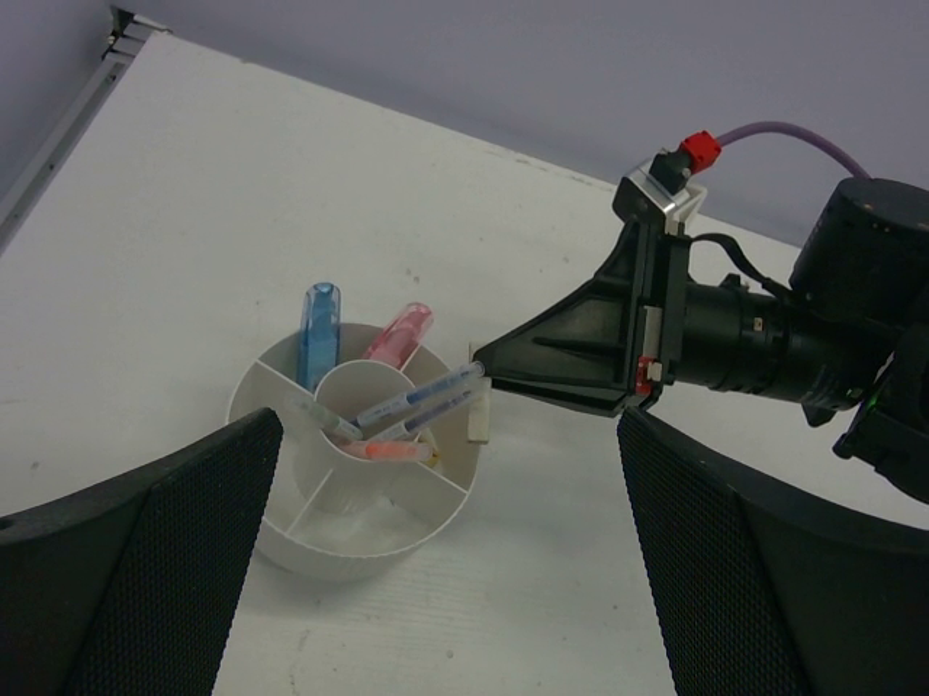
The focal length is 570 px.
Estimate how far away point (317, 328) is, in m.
0.339
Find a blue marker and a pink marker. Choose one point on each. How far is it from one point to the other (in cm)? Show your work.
Blue marker: at (317, 358), depth ≈ 34.8 cm
Pink marker: at (395, 344), depth ≈ 36.1 cm
Difference across the image ≈ 4.7 cm
Depth difference = 36.1 - 34.8 = 1.3 cm
Total distance = √(difference across the image² + depth difference²) = √(4.7² + 1.3²) = 4.9 cm
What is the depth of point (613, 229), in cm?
67.3
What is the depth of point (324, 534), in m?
0.367
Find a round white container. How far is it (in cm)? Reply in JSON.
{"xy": [346, 515], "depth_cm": 37.0}
